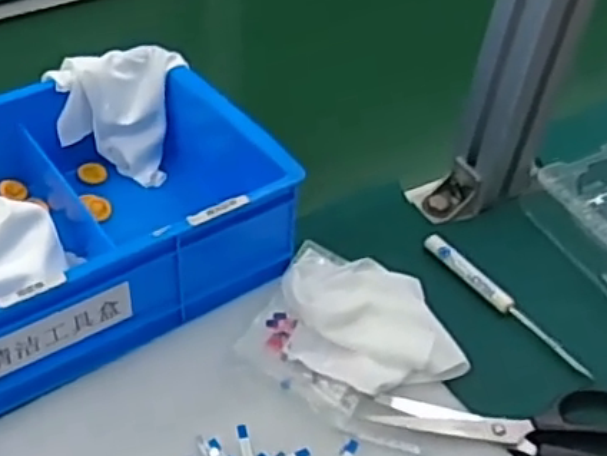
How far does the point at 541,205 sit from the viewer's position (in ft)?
1.97

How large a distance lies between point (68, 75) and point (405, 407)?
1.062 feet

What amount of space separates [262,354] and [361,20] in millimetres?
456

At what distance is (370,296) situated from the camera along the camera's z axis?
517 mm

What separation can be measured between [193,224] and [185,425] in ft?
0.37

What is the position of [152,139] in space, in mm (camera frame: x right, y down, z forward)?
(-118, -67, 598)

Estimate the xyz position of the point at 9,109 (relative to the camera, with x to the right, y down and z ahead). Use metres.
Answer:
(-0.216, -0.086, 0.553)

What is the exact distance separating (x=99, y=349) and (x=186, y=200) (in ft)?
0.50

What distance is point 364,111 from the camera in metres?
0.85

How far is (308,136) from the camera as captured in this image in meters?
0.89

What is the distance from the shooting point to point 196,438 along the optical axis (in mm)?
448

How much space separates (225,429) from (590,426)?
20.2 cm

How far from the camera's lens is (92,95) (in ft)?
1.87

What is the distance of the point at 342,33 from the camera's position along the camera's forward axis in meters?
0.84

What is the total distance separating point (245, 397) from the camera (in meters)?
0.46

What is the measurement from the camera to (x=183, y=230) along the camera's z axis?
455 mm

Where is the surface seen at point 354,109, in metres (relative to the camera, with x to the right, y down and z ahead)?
(0.048, -0.124, 0.853)
